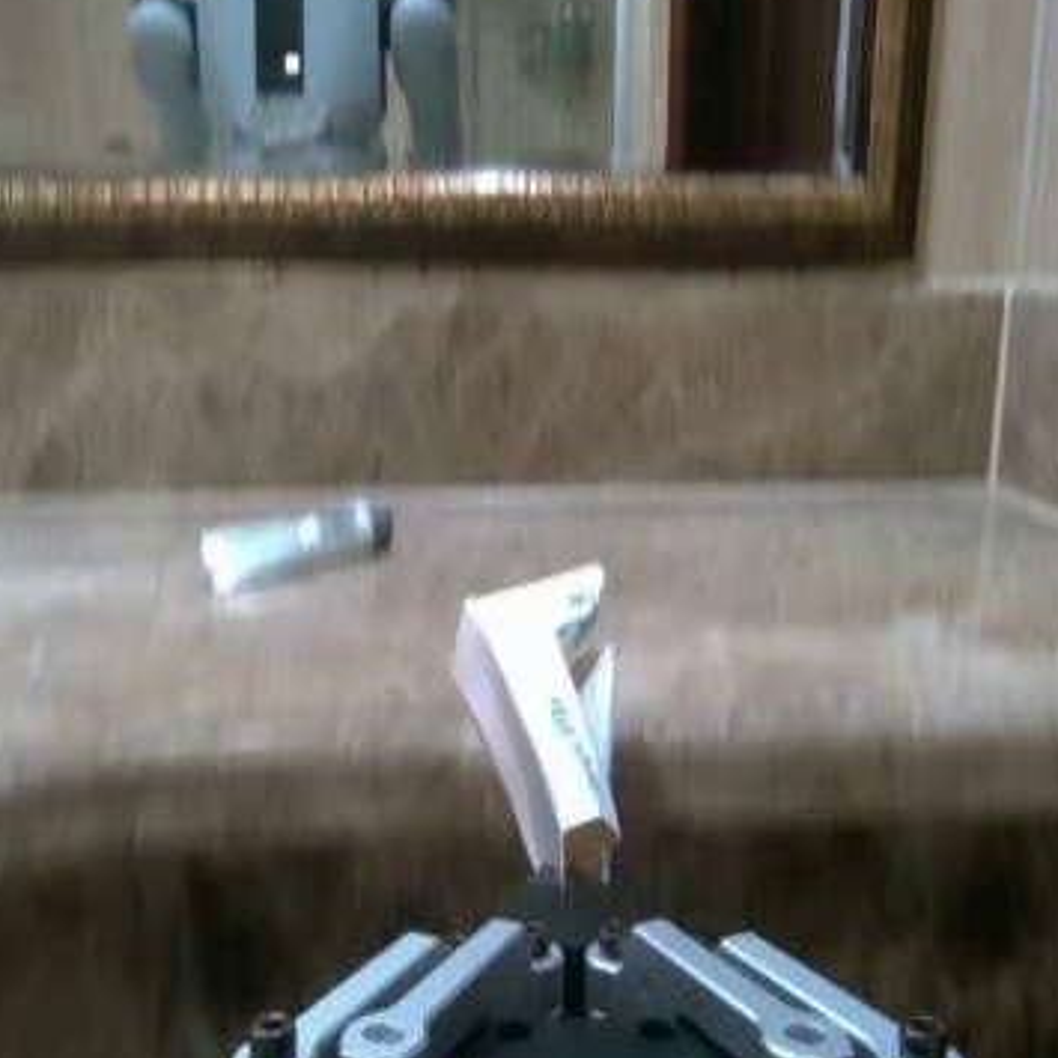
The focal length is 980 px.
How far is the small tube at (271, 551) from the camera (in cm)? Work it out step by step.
Real span ≈ 11.6 cm
Edge pixels: (205, 565), (391, 527)
Span in the image = √((391 - 205)² + (565 - 527)²) = 190 px
Distance = focal length · real span / span in the image = 980 · 11.6 / 190 = 59.8 cm
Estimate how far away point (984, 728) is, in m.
0.412
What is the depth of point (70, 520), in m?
0.685
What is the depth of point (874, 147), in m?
0.723
